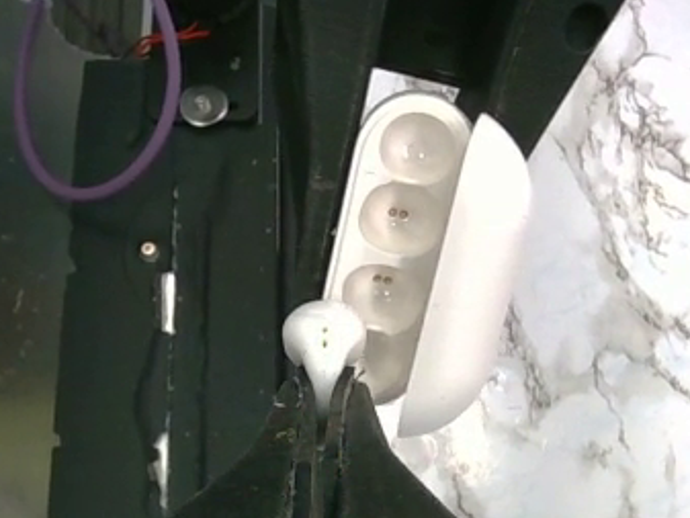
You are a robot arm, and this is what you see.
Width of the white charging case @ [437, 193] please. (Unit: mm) 36
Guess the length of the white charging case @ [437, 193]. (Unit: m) 0.061
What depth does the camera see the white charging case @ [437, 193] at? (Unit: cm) 16.2
